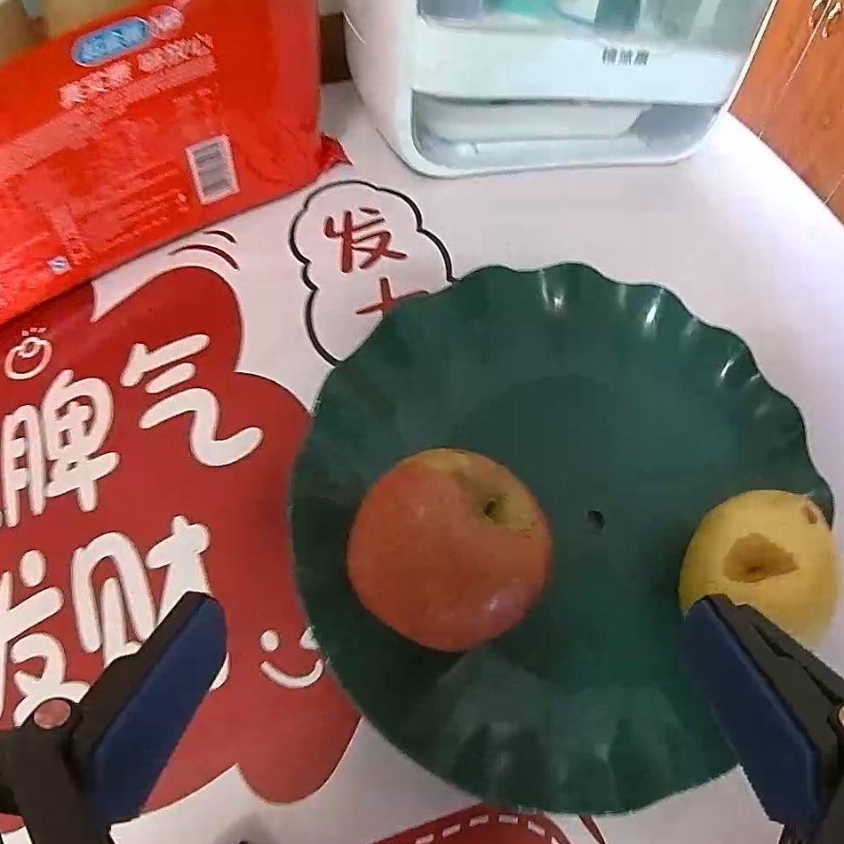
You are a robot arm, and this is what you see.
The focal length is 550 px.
The real width of the red apple at (453,549) is roughly 64 mm.
Comparing the dark green scalloped plate at (542,340) and the red apple at (453,549), the more distant object is the dark green scalloped plate.
Going straight from the red-printed tablecloth at (35,509) to the red apple at (453,549) covers 204 mm.
Comparing how far the white appliance at (569,20) and the yellow pear at (760,562) are from the camera, the nearer is the yellow pear.
